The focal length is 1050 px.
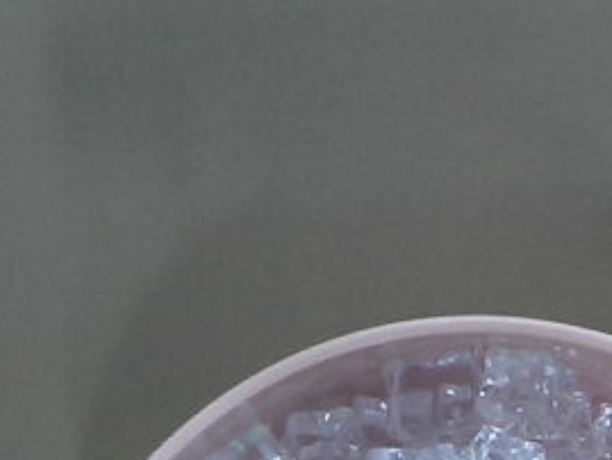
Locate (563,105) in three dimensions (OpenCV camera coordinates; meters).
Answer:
(0.081, -0.039, 0.327)

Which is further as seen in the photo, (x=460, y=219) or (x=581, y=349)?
(x=460, y=219)

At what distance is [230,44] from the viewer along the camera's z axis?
0.338 m

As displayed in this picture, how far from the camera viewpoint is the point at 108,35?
343 millimetres

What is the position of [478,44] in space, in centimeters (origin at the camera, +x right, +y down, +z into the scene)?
(5.5, -5.9, 33.0)

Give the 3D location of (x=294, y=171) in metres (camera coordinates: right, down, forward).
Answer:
(-0.004, -0.019, 0.337)

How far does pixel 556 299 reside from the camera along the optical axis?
32.8 centimetres

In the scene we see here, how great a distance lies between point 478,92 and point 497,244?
49mm

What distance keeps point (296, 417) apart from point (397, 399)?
26 mm

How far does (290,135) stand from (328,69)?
25mm

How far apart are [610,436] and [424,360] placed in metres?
0.062

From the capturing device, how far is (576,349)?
0.234 m

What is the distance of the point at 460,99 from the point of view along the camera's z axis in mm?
331

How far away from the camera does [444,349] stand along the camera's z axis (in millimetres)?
246

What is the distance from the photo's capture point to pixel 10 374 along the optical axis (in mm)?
348

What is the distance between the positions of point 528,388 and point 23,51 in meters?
0.194

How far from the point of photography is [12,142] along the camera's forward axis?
347 mm

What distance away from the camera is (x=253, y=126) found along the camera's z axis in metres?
0.338

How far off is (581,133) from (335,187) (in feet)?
0.262
